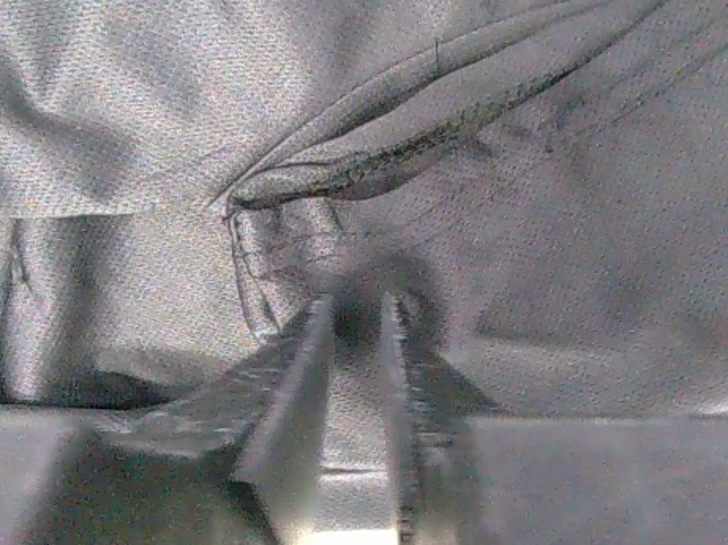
1. how far away is the spot at [379, 300] from the spot at [454, 449]
Answer in millimeters. No need to be exact. Say it as you would aloud.
One hundred sixteen millimetres.
2. Assess if the spot at [220, 367] is at a larger distance from the camera than the spot at [454, 449].
Yep.
3. So how far away from us is the spot at [62, 406] in this picture in millimeters? No need to be exact. Say it as you would aloud.
One hundred seventy-five millimetres.
